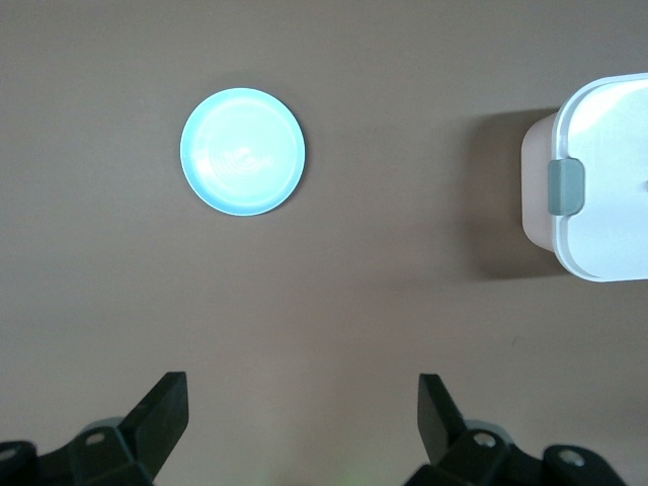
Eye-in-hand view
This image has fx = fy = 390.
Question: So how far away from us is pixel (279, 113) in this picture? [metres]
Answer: Maybe 0.578 metres.

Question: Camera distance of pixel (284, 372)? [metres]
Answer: 0.656 metres.

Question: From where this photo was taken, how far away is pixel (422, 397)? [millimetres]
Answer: 143 millimetres, roughly.

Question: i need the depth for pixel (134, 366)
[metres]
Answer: Close to 0.655 metres.

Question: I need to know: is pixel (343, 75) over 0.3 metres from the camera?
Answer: yes

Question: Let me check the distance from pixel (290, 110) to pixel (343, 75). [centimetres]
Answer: I get 9.5 centimetres.

